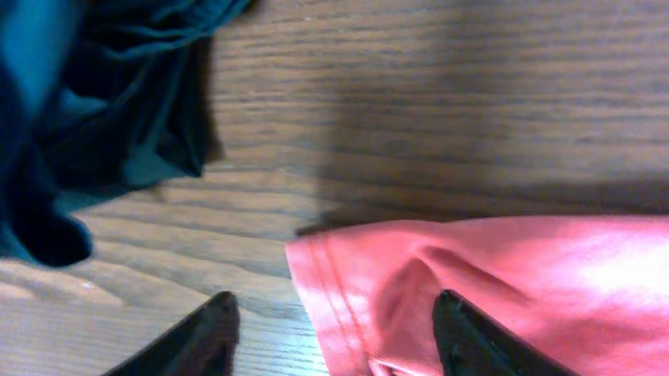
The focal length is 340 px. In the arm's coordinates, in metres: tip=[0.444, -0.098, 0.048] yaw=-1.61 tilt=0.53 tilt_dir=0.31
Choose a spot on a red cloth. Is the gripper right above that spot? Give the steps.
Red cloth: at (562, 275)
Spot straight below the gripper: (356, 275)
Gap right in the image ≈ 0.076 m
Gap up in the image ≈ 0.004 m
Image right, in the arm's axes = (cos(yaw), sin(yaw)) = (cos(-1.61), sin(-1.61)) = (-0.039, -0.999)
Image up, in the arm's axes = (-sin(yaw), cos(yaw)) = (0.999, -0.039)
Move = gap right × image right + gap up × image up = 0.076 × (-0.039, -0.999) + 0.004 × (0.999, -0.039) = (0.001, -0.076) m
Target = tip + move = (0.444, -0.098) + (0.001, -0.076) = (0.445, -0.174) m
Distance to move = √(0.001² + (-0.076)²) = 0.076 m
Lined up (within 0.02 m)? 0.076 ≥ 0.02, so no
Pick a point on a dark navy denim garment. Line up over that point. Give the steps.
Dark navy denim garment: at (102, 121)
Spot straight below the gripper: (356, 275)
Gap right in the image ≈ -0.088 m
Gap up in the image ≈ 0.058 m
Image right, in the arm's axes = (cos(yaw), sin(yaw)) = (cos(-1.61), sin(-1.61)) = (-0.039, -0.999)
Image up, in the arm's axes = (-sin(yaw), cos(yaw)) = (0.999, -0.039)
Move = gap right × image right + gap up × image up = -0.088 × (-0.039, -0.999) + 0.058 × (0.999, -0.039) = (0.061, 0.086) m
Target = tip + move = (0.444, -0.098) + (0.061, 0.086) = (0.505, -0.012) m
Distance to move = √(0.061² + 0.086²) = 0.105 m
Lined up before the move (within 0.02 m)? 0.105 ≥ 0.02, so no
